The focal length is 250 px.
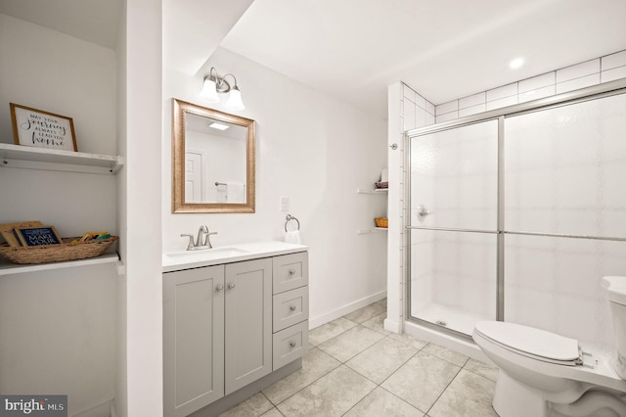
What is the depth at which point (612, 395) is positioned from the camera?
1.19m

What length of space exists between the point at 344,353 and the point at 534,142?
8.09 ft

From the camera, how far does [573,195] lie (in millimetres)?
2008

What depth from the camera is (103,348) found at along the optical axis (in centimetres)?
136

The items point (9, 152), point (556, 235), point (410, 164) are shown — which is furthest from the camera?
point (410, 164)

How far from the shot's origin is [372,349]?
206 cm

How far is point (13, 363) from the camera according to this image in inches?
45.0

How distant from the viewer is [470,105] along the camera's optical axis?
2646 millimetres

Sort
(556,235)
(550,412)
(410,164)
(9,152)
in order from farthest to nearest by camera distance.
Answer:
(410,164) → (556,235) → (550,412) → (9,152)

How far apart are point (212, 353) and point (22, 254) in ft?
3.04

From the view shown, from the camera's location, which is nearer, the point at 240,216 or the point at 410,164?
the point at 240,216

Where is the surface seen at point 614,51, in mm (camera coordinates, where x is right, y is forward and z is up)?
(2327, 1893, 1211)

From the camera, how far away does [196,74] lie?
1738mm

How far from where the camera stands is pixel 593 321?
6.37 ft

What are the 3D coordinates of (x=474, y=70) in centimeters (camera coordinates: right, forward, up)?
(142, 216, 121)

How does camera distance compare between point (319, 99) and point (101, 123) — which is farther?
point (319, 99)

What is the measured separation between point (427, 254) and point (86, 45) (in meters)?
3.11

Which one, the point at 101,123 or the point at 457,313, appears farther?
the point at 457,313

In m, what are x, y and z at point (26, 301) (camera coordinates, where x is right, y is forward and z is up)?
(-1.38, 1.18, -0.45)

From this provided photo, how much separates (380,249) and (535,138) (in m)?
1.89

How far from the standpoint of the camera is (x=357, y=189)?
114 inches

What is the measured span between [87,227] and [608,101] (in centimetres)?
334

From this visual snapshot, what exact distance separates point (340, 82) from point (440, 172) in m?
1.37
